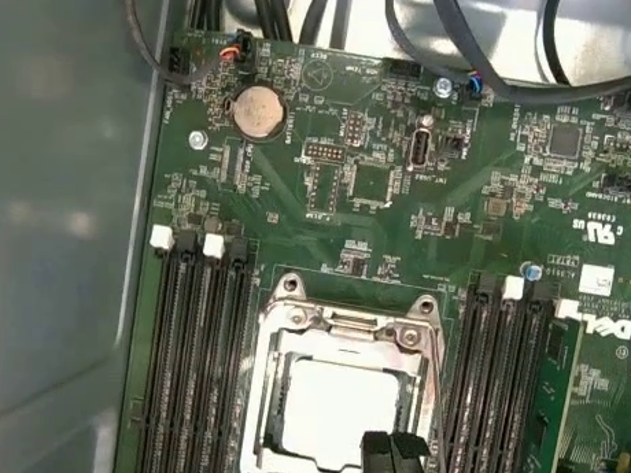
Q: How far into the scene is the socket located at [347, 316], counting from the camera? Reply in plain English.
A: Roughly 8.7 inches from the viewpoint.
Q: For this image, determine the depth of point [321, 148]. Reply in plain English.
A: Maybe 8.8 inches.
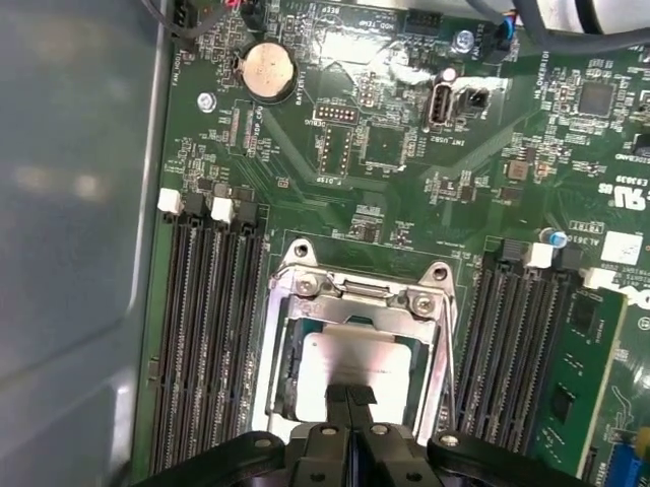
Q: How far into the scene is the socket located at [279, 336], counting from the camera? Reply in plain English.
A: Roughly 6.6 inches from the viewpoint.
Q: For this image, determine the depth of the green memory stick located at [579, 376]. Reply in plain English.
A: Maybe 5.5 inches.
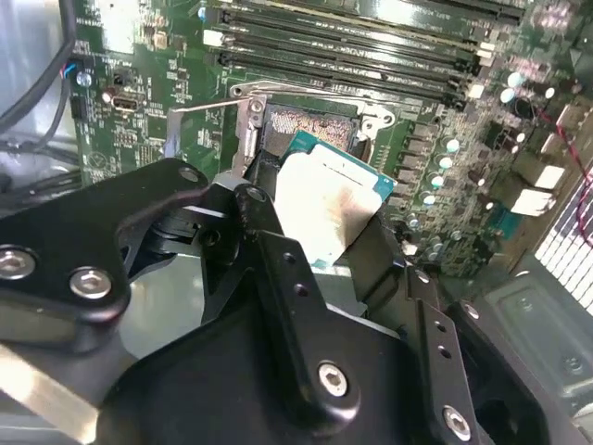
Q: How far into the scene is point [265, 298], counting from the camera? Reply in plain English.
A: Roughly 3.1 inches from the viewpoint.
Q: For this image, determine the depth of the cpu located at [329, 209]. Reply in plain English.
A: Maybe 5.9 inches.
